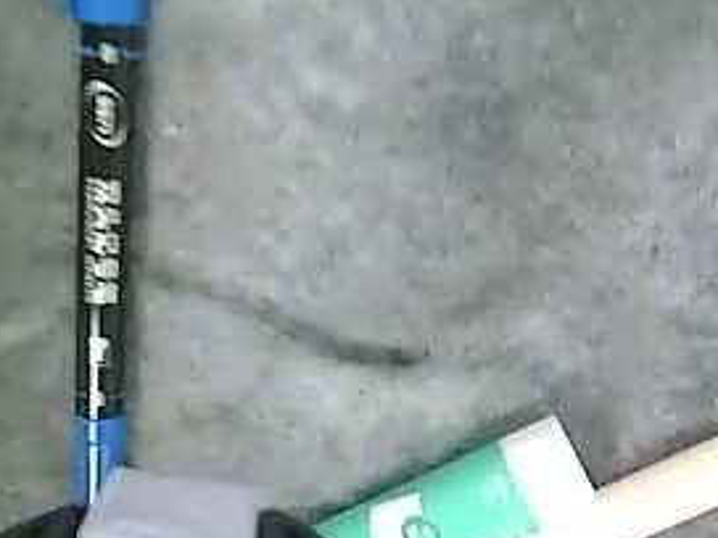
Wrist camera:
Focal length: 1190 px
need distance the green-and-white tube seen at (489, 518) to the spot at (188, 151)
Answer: Roughly 9.2 cm.
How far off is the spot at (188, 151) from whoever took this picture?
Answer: It's roughly 22.7 cm from the lens.
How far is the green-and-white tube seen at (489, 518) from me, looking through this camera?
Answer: Depth: 23.2 cm.
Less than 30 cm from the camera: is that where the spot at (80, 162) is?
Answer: Yes
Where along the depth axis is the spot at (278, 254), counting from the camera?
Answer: Around 23.2 cm.
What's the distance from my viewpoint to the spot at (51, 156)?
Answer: The spot at (51, 156) sits about 22.8 cm away.
